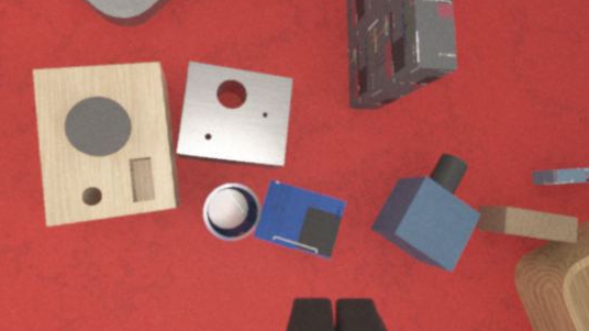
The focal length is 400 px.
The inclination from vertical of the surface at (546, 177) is 0°.
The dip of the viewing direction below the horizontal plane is 77°.
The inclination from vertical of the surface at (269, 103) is 90°.
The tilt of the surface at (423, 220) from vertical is 90°.
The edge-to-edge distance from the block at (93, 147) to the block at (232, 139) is 0.4cm.
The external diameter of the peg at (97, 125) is 4.4cm.
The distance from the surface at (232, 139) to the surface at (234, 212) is 7.4cm.
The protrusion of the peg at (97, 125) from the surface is 0.6cm.
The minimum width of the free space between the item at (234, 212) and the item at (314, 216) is 1.0cm.
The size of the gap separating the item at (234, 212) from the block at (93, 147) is 2.1cm.
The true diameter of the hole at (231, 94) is 2.5cm.
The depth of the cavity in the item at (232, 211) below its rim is 7.1cm.
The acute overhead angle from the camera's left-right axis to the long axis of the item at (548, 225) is 8°.
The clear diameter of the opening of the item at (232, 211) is 3.7cm.
